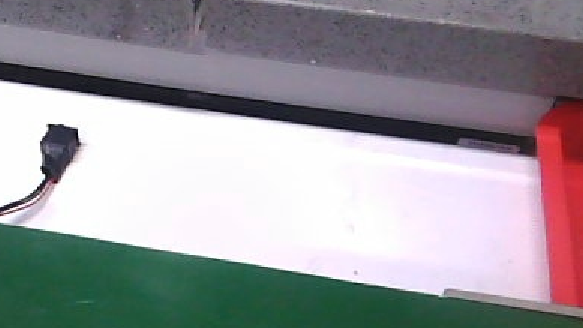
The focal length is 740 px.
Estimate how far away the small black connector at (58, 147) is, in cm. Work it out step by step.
Actual size ≈ 3.5 cm
Edges: (46, 174), (67, 127)
Size in pixels = √((67 − 46)² + (174 − 127)²) = 51 px
Distance from the camera = focal length × actual size / size in pixels = 740 × 3.5 / 51 = 50.8 cm
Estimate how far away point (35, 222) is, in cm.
44.7
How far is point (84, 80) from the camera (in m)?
0.528
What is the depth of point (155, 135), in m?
0.493
